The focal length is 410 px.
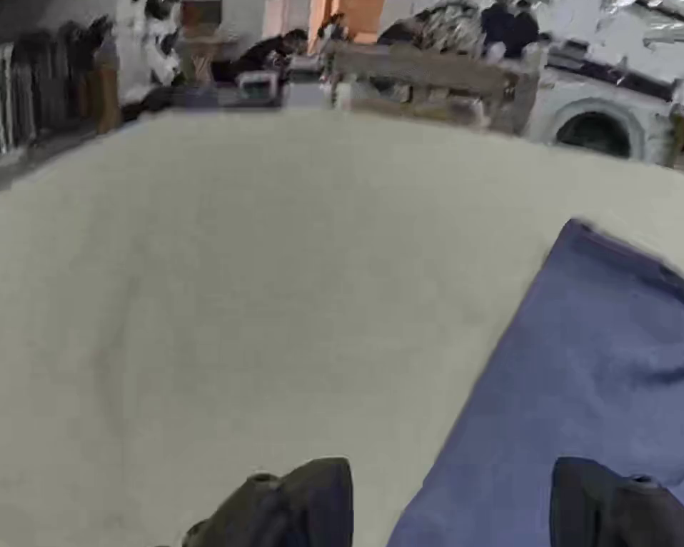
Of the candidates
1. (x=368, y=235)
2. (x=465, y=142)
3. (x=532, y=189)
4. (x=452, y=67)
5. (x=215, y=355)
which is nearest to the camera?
(x=215, y=355)

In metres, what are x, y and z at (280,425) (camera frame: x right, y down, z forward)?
(-0.044, 0.099, 0.260)

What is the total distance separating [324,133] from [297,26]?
6.17m

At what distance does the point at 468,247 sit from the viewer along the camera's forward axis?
17.83 inches

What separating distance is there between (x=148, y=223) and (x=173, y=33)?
3726mm

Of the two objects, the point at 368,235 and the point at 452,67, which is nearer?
the point at 368,235

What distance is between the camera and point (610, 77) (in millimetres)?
1217

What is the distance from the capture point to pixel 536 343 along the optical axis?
31.2 centimetres

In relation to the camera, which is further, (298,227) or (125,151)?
(125,151)

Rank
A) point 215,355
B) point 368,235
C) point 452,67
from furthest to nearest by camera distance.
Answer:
point 452,67, point 368,235, point 215,355

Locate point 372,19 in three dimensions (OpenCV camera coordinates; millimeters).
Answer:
(268, -3968, 5619)

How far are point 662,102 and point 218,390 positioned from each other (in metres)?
1.81

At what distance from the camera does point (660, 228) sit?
0.55m

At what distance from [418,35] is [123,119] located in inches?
116.60

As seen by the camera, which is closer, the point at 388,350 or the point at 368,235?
the point at 388,350

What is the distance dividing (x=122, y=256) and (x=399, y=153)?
0.53 m

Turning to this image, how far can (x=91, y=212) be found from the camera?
0.49 m

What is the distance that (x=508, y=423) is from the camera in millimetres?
252

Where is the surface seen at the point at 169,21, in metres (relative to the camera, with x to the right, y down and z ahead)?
(-1.710, -2.239, 3.135)

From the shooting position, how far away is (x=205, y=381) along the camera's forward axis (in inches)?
11.38

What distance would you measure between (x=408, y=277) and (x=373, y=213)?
0.469 feet

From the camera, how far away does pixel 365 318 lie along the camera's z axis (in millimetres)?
347

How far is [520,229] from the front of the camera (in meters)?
0.50
